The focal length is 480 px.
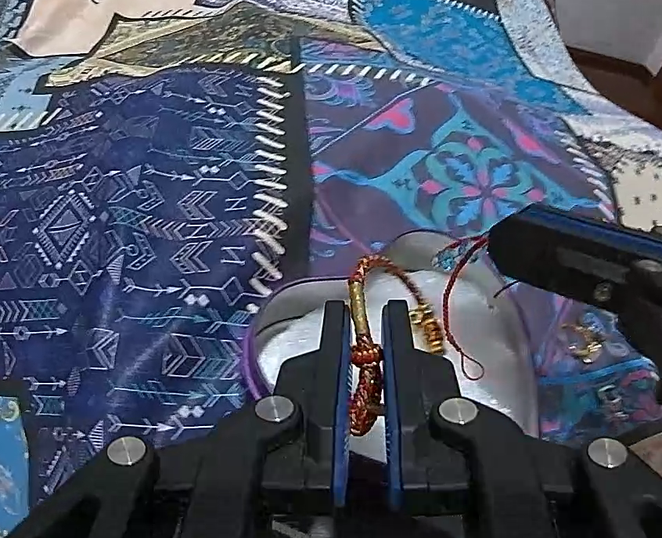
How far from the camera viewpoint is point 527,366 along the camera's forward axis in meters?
0.155

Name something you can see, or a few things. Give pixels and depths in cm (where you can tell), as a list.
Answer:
- silvery white tray (492,317): 16.5 cm
- braided red-and-gold bracelet (363,380)
- small gold bead (426,326): 15.8 cm
- patchwork bedspread (94,160): 19.8 cm

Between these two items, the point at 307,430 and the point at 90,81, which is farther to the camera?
the point at 90,81

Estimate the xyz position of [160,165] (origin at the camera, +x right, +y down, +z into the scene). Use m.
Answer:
(-0.076, -0.044, 0.200)

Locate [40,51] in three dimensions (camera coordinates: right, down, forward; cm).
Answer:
(-24.3, -16.5, 31.0)

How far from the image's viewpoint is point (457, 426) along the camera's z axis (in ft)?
0.256

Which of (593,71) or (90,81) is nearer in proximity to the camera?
(90,81)

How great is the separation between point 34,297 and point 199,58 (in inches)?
6.47

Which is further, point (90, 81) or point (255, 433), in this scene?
point (90, 81)

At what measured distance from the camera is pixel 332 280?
6.59 inches

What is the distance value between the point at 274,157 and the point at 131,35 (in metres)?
0.241

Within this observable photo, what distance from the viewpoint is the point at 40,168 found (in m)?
0.200

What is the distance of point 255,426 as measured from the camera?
80mm

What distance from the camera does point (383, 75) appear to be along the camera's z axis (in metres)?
0.273

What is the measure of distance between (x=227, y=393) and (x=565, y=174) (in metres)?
0.226

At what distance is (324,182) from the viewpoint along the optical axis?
0.211 m

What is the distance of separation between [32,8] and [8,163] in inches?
9.04

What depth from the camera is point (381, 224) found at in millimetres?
214
